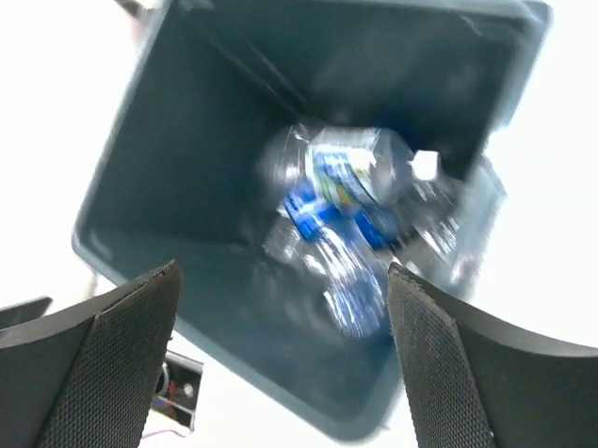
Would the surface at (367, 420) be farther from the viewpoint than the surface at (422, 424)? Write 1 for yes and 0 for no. 1
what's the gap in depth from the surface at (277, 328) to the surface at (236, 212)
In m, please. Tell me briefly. My estimate is 0.189 m.
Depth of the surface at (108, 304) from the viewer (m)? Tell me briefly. 0.097 m, roughly.
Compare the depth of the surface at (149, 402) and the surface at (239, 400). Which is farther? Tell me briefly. It would be the surface at (239, 400).
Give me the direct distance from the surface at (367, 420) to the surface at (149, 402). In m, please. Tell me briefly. I get 0.125 m.
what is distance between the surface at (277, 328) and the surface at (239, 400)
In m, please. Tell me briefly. Best guess: 0.377 m.
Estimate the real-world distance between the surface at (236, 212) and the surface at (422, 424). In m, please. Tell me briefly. It's about 0.428 m.
